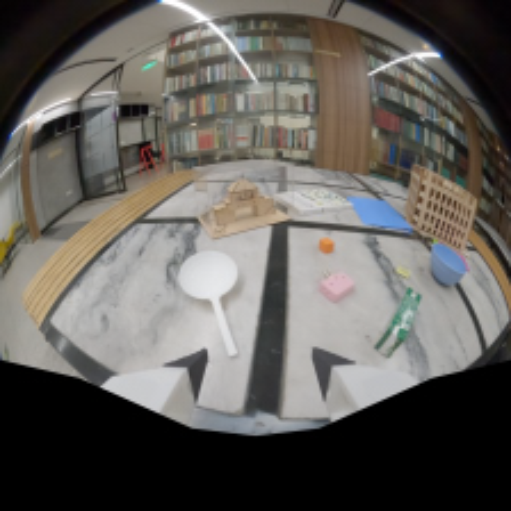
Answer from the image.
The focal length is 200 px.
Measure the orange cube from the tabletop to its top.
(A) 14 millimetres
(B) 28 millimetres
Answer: (B) 28 millimetres
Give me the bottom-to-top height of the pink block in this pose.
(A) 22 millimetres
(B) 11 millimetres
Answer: (A) 22 millimetres
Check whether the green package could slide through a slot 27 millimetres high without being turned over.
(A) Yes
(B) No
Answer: (B) No
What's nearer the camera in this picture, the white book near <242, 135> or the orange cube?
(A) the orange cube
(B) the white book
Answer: (A) the orange cube
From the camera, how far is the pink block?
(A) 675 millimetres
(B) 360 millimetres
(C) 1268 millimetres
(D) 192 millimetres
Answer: (B) 360 millimetres
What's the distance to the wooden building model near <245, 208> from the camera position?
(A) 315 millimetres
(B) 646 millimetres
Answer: (B) 646 millimetres
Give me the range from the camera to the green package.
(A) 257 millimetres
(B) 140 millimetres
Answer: (A) 257 millimetres
